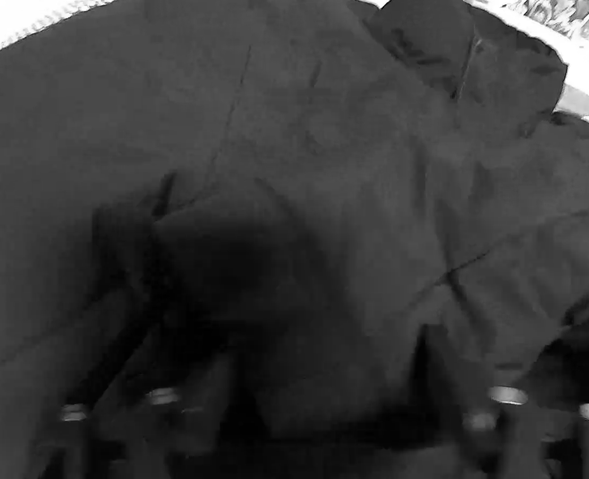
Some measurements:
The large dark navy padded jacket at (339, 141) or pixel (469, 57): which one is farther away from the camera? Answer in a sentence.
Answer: Of the large dark navy padded jacket at (339, 141) and pixel (469, 57), the one farther from the camera is pixel (469, 57).
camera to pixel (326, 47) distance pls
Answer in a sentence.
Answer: Looking through the camera, pixel (326, 47) is about 7.1 in away.
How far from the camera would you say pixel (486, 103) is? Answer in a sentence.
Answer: Relative to the camera, pixel (486, 103) sits at a depth of 9.5 in.
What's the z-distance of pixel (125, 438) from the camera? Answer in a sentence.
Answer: The distance from the camera to pixel (125, 438) is 2.2 in.
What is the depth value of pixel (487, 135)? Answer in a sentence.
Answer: The distance between the lens and pixel (487, 135) is 9.1 in.
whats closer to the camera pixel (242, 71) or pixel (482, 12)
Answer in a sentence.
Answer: Out of pixel (242, 71) and pixel (482, 12), closest to the camera is pixel (242, 71).
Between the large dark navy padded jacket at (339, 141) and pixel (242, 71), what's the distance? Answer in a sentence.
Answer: The vector from the large dark navy padded jacket at (339, 141) to pixel (242, 71) has a length of 2.5 in.
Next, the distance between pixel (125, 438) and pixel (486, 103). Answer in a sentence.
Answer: Between pixel (125, 438) and pixel (486, 103), the distance is 12.8 in.
